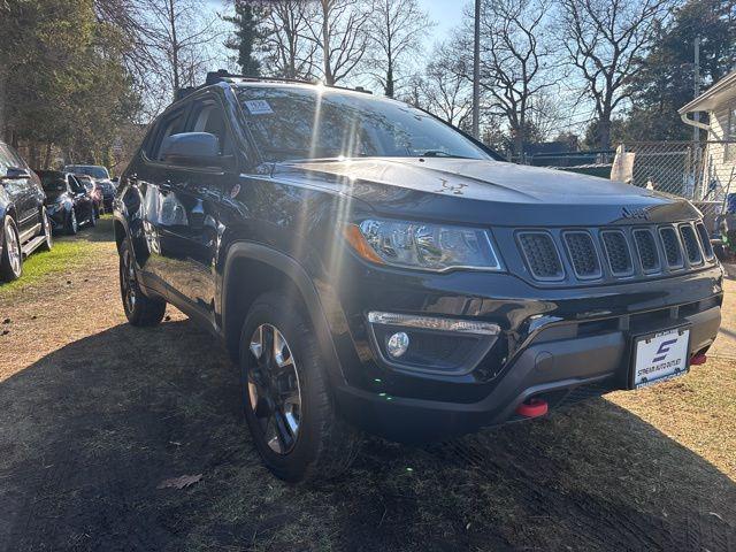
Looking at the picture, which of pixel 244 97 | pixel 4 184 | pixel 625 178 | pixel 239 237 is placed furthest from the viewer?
pixel 625 178

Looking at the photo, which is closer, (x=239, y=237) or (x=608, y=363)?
(x=608, y=363)

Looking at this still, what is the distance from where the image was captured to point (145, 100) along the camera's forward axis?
21.0m

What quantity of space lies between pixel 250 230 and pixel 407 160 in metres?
0.86

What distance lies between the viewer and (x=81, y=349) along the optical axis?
4.46 m

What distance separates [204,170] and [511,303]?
1.99m

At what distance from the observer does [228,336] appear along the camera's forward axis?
2.91 metres

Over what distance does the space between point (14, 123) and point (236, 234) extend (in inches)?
684

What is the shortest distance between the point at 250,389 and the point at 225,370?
131 centimetres

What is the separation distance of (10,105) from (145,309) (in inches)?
529

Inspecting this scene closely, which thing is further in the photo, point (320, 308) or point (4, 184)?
point (4, 184)

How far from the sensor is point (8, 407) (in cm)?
337

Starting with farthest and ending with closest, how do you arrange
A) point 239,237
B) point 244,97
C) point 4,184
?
1. point 4,184
2. point 244,97
3. point 239,237

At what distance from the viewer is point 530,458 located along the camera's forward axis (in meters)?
2.80

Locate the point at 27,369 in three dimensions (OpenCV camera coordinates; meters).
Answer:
(-2.41, 0.66, 4.01)

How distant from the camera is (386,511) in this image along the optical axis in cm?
237

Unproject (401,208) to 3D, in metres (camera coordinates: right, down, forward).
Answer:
(0.12, -0.24, 2.00)

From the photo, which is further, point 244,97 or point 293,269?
point 244,97

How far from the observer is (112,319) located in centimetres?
538

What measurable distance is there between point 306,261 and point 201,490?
117cm

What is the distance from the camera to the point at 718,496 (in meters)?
2.52

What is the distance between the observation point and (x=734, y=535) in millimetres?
2264

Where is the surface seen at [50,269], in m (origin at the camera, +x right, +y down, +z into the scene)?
(-4.44, -0.09, 7.93)
